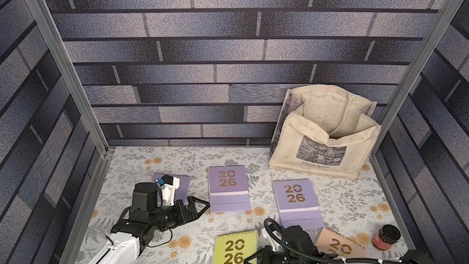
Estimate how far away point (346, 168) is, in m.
1.096
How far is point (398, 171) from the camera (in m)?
1.091
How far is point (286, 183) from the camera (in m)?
1.108
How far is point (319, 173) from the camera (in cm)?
114.0
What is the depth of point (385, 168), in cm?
117.8
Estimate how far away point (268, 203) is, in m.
1.056
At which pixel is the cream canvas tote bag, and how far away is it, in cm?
(327, 129), 115.0 cm
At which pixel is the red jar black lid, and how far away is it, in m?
(385, 237), 0.879 m
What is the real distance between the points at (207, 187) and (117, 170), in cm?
38.8
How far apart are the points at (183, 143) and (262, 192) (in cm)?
43.3
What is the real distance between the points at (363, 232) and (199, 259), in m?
0.574
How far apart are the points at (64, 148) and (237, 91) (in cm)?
65.8
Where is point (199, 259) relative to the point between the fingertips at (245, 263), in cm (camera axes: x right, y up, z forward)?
-14.5, -0.6, 6.1
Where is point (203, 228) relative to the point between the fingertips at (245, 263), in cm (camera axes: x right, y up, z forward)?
-14.0, 8.0, 13.0
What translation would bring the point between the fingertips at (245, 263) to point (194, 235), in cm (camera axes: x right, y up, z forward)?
-16.7, 5.9, 11.7
